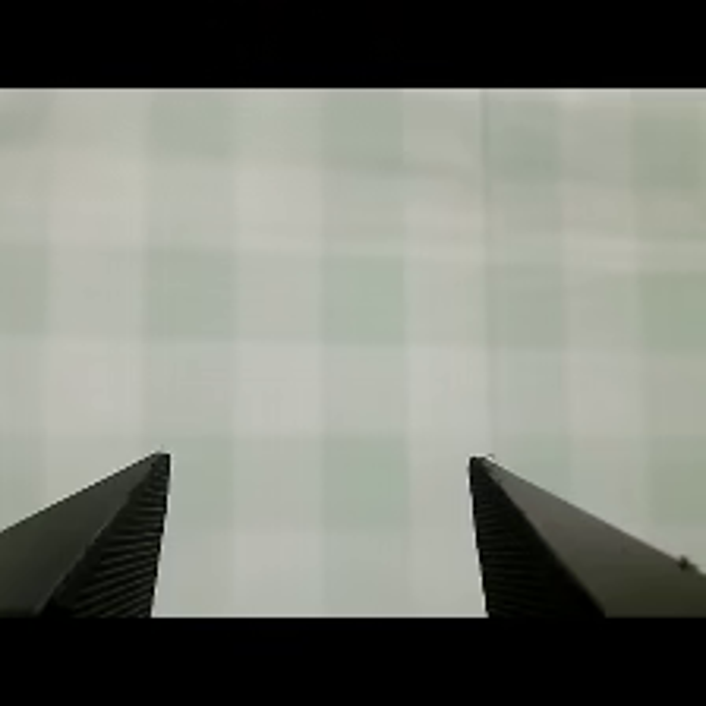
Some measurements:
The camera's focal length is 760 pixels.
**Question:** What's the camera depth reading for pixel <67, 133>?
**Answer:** 32.4 cm

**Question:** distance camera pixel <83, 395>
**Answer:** 31.6 cm

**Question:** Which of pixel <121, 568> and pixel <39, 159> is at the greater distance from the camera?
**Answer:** pixel <39, 159>

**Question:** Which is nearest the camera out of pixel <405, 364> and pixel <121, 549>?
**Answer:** pixel <121, 549>

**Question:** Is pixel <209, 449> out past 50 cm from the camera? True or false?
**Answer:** false

